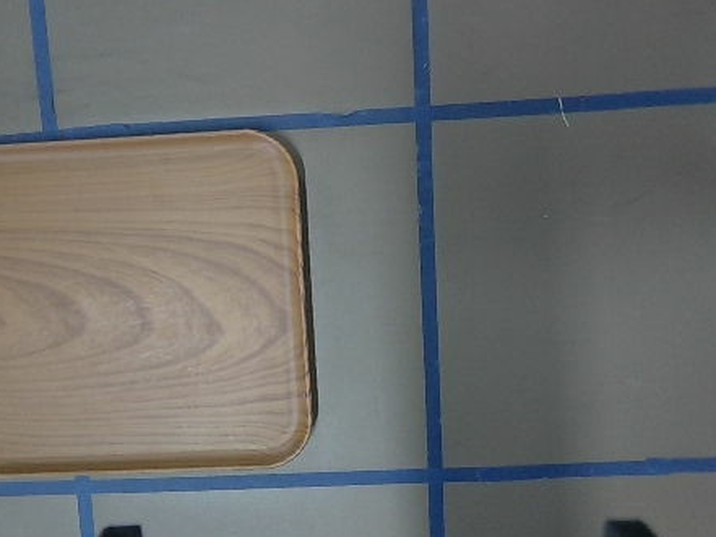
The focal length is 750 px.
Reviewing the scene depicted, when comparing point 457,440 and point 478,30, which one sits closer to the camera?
point 478,30

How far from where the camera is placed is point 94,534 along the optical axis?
0.517 meters

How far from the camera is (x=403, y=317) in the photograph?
499 mm

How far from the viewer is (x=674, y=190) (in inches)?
19.30

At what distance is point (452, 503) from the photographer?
0.516m

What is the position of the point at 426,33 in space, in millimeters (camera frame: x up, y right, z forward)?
(149, 43, 477)

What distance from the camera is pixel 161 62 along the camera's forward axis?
47.8cm

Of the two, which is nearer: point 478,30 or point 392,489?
point 478,30

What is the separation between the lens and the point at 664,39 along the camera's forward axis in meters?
0.479

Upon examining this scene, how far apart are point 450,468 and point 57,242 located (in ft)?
0.999

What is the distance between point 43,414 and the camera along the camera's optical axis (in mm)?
505

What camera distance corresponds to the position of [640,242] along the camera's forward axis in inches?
19.46

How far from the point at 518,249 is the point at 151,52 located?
0.883ft

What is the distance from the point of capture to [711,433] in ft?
1.675

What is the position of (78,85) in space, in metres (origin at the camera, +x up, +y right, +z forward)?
(0.120, -0.182, 0.479)

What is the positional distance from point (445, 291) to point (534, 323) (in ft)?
0.204

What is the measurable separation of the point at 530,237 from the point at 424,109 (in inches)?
4.22

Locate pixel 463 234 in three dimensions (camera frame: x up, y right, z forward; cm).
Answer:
(2.2, 6.8, 49.3)

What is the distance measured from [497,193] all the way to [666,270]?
0.392 ft

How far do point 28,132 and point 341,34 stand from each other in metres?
0.215

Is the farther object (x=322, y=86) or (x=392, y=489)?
(x=392, y=489)
